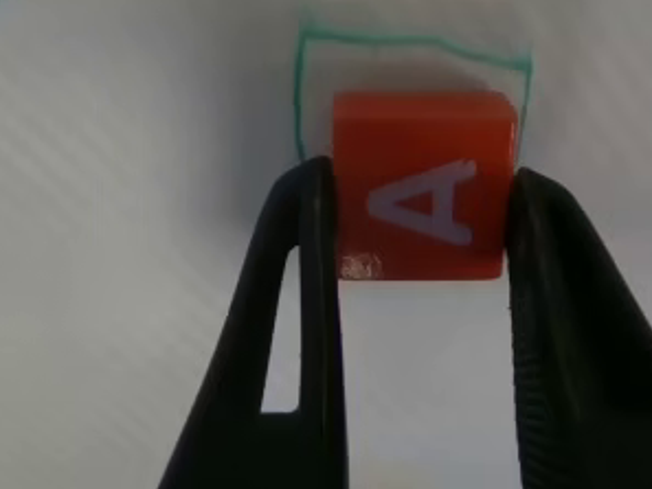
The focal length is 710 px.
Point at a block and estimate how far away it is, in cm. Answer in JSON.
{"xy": [424, 143], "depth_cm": 11.3}
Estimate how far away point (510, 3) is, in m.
0.118
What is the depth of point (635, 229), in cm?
13.6
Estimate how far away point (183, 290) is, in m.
0.142
